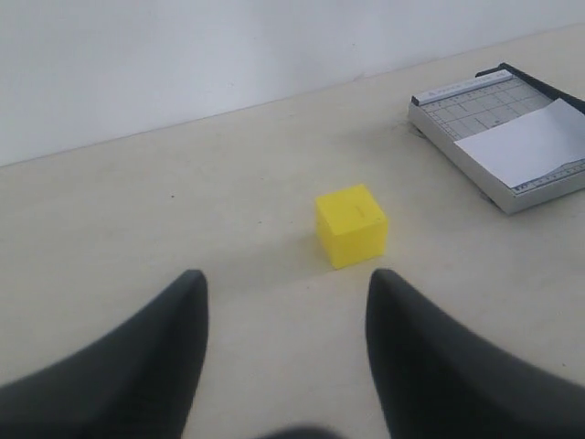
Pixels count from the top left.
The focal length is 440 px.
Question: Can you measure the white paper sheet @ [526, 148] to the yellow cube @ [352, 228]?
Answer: 27.3 cm

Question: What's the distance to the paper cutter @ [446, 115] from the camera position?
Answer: 62.4 cm

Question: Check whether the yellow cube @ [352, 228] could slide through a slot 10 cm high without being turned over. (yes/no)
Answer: yes

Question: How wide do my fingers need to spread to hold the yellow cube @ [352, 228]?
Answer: 8.0 cm

